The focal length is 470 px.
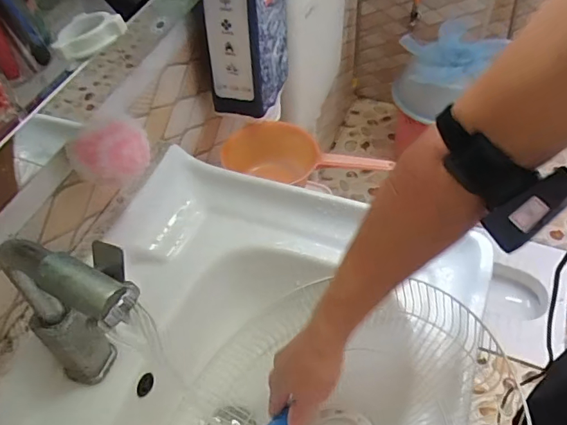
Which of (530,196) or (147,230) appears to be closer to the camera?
(530,196)

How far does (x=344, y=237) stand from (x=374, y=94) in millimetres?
1414

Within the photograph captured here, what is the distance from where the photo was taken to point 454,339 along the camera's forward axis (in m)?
0.492

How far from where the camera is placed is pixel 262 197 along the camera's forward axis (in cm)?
66.3

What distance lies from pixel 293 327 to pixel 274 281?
0.071m

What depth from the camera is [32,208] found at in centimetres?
49.2

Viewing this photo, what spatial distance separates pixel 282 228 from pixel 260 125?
0.210 meters

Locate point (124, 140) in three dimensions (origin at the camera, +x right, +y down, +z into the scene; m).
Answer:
(-0.172, -0.078, 0.507)

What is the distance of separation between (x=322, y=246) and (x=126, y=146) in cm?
28.1

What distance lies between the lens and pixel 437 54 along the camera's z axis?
4.865 feet

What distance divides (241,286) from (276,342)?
0.095m

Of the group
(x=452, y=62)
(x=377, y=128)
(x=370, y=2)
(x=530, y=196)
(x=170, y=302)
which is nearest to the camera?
(x=530, y=196)

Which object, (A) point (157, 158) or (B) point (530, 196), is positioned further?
(A) point (157, 158)

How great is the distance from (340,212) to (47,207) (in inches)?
13.90

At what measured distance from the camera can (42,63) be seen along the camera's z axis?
1.173ft

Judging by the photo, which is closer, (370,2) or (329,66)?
(329,66)

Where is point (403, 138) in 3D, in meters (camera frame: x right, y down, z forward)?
(0.465, -0.288, 1.814)

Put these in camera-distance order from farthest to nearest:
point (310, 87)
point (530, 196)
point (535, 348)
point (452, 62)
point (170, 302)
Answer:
point (452, 62)
point (535, 348)
point (310, 87)
point (170, 302)
point (530, 196)

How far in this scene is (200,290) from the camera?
0.638 metres

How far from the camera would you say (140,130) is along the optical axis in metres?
0.529

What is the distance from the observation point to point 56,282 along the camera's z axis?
1.048ft

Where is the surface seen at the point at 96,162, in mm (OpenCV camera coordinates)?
(-194, -52, 486)

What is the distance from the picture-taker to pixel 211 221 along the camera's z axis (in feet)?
2.186
